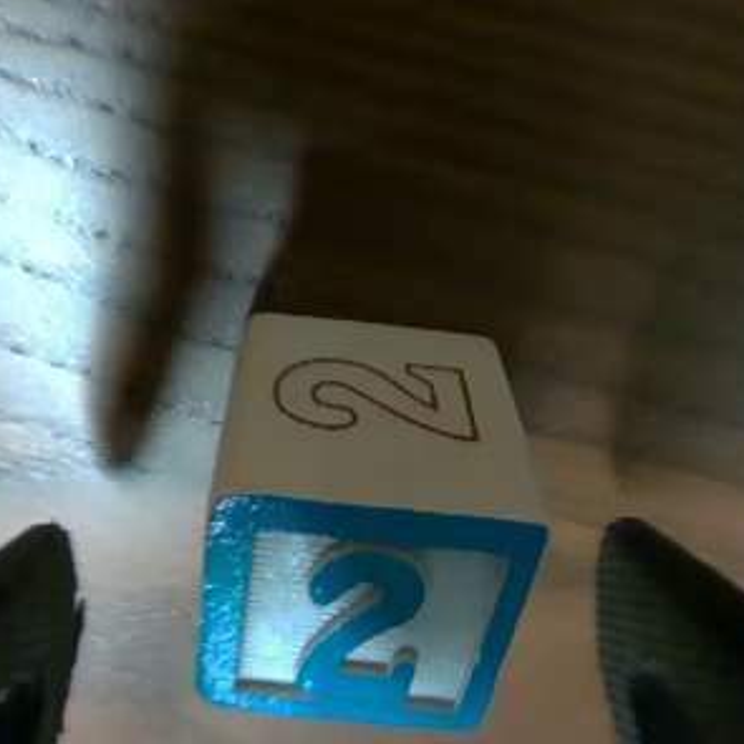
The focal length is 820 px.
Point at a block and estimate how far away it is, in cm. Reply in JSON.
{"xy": [374, 540], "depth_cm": 7.0}
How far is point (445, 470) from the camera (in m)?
0.07
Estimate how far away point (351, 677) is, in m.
0.08
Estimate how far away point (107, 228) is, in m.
0.09
